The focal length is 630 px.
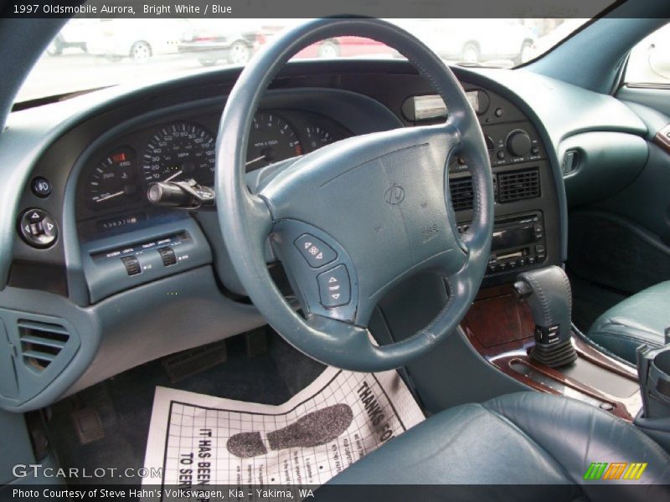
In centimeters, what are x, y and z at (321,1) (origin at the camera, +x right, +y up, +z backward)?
(-3, 46, -114)

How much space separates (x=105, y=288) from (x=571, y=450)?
0.87 m

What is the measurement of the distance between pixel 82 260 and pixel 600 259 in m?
1.90

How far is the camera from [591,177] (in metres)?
2.12

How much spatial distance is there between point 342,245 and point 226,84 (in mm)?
494

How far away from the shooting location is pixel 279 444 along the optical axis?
1660mm

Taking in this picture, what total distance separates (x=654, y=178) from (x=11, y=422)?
2105 mm

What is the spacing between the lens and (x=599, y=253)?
2375mm

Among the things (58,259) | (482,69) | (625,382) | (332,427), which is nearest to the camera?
(58,259)

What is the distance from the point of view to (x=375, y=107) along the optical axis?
147 centimetres

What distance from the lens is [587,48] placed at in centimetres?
219

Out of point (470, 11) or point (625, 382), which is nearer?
point (625, 382)

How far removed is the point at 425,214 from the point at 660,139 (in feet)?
5.06

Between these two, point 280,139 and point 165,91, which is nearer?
point 165,91

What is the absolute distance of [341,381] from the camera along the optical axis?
1767 mm

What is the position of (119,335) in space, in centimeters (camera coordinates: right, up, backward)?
(-44, -17, -127)

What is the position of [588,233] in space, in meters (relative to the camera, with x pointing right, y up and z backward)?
(0.98, 0.07, -2.41)

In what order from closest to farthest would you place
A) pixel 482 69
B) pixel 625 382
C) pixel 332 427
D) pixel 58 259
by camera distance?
pixel 58 259, pixel 625 382, pixel 332 427, pixel 482 69

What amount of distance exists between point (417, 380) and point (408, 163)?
2.63ft

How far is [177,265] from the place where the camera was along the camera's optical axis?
1.28 metres

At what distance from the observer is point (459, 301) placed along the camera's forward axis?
1.11m

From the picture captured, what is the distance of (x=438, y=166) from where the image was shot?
3.59 feet

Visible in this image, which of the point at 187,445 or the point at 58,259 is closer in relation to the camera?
the point at 58,259
